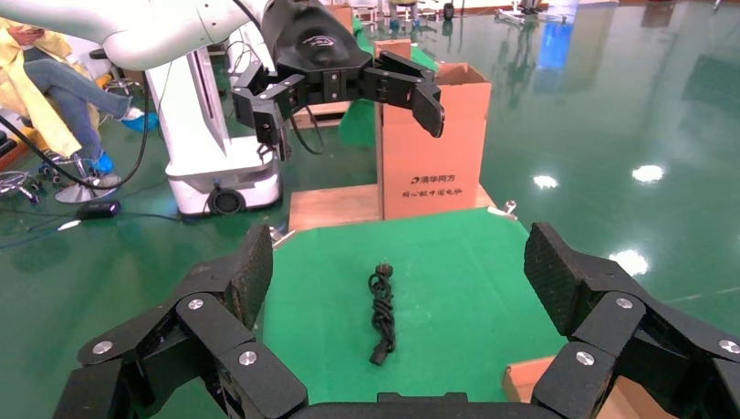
Estimate how far from the lens pixel column 193, row 209 is. Use feet. Just the number. -> 8.0
Do you have the tall cardboard carton in sight? -> yes
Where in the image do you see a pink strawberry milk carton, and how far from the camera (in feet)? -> not in frame
